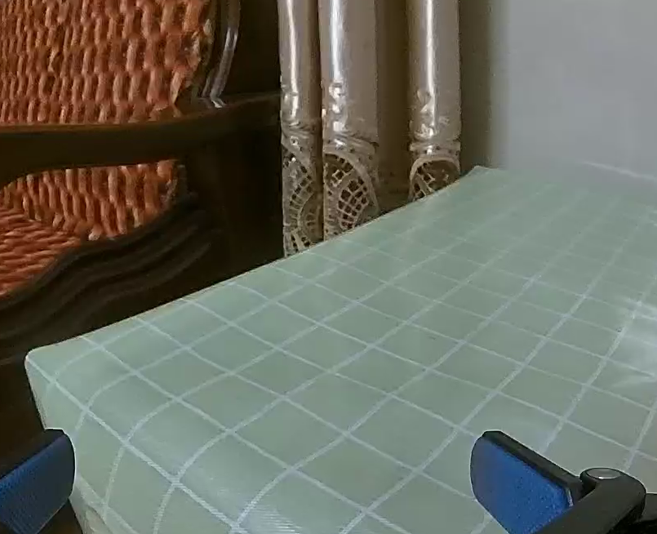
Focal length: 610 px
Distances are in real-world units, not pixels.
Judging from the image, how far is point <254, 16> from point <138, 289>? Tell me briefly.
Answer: I'd say 37.4cm.
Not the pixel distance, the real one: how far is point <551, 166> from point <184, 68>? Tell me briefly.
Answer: That's roughly 47.6cm.
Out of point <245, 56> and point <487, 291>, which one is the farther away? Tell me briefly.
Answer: Probably point <245, 56>.
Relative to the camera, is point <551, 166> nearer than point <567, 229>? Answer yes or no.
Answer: no
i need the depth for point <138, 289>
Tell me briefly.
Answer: It's about 70.6cm away.
